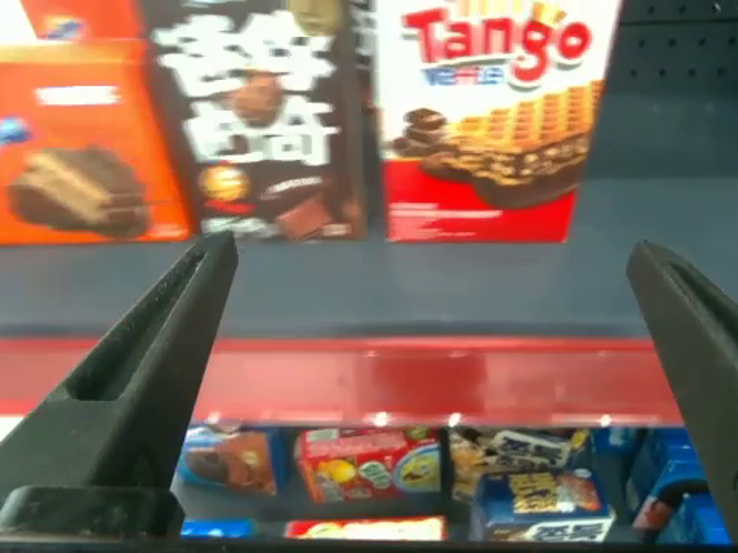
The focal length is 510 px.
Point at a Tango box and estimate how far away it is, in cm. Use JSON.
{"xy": [492, 114], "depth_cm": 23.0}
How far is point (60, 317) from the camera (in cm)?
24.3
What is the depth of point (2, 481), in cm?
6.4
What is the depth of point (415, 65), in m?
0.217
